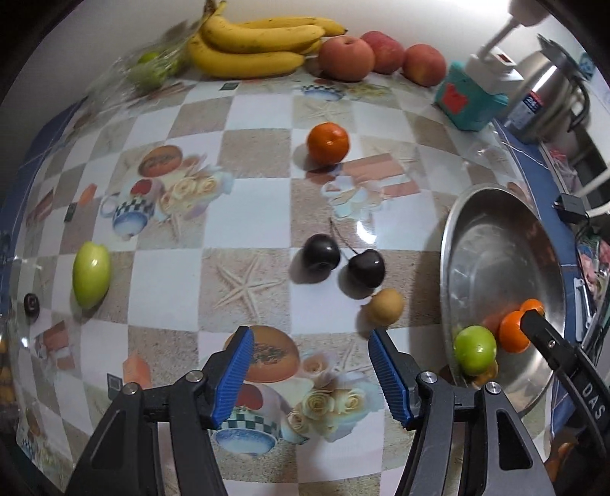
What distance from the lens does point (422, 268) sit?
0.177 metres

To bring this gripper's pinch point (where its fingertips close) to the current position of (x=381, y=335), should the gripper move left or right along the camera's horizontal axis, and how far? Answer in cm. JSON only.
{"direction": "right", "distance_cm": 3.5}

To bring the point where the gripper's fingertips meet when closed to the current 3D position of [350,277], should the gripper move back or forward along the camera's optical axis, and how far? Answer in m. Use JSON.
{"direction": "forward", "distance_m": 0.039}

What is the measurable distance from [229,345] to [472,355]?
5.91 inches

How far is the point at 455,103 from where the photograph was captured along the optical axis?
21.3cm

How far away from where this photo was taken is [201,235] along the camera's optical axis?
167 mm

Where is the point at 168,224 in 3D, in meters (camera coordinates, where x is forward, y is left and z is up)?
(0.166, 0.116, 0.036)

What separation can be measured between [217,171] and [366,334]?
181 millimetres

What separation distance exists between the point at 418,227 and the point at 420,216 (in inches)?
0.47

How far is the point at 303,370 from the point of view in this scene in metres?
0.150

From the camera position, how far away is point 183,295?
0.155m

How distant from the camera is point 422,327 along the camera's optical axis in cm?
16.5

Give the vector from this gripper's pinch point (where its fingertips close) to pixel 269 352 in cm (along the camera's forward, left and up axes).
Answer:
(2.1, 2.6, -2.2)

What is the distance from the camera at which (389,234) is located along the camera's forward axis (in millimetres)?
181

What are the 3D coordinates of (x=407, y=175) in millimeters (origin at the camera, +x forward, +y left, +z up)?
(198, -95, 90)

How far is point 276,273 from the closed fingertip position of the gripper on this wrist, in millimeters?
52

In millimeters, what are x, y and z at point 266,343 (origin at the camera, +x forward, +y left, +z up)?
(152, 29, -51)

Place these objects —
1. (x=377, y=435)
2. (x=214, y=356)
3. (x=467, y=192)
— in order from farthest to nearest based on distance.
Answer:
(x=467, y=192) > (x=377, y=435) > (x=214, y=356)

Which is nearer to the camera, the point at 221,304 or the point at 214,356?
the point at 214,356

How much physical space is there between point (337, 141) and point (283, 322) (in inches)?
5.68

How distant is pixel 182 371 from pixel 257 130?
0.219 metres

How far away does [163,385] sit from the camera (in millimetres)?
135

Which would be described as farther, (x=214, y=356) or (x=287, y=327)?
(x=287, y=327)

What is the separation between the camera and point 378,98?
0.747 ft

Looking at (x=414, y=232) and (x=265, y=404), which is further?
(x=414, y=232)

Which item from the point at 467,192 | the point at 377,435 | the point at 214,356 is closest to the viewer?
the point at 214,356

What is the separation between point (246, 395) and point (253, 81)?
1.084 feet
